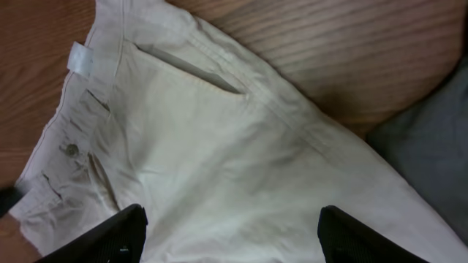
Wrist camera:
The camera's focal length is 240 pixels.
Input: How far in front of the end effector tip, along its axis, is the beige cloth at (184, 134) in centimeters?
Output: approximately 16.4 centimetres
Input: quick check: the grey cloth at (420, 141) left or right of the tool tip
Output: right
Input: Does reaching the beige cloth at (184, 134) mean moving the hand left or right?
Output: left
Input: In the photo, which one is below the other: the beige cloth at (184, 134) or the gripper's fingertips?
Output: the gripper's fingertips
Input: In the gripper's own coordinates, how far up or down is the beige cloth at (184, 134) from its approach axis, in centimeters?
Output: 4.2 centimetres down
